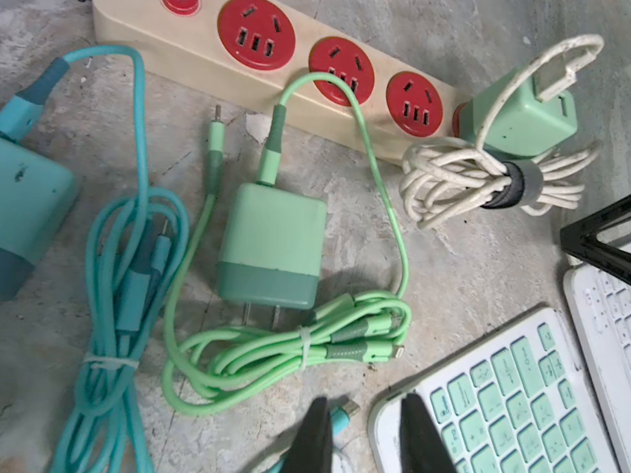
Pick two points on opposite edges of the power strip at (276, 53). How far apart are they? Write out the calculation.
Physical size ≈ 5.3 cm
Edges: (250, 109), (297, 11)
Size in pixels = √((297 - 250)² + (109 - 11)²) = 109 px
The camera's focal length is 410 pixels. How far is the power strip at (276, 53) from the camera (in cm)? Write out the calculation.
Depth = focal length × physical size / size in pixels = 410 × 5.3 / 109 = 19.9 cm
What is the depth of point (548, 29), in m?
0.372
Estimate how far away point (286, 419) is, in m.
0.181
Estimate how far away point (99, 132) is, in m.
0.179
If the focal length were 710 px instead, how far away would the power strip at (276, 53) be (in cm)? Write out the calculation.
Depth = focal length × physical size / size in pixels = 710 × 5.3 / 109 = 34.5 cm
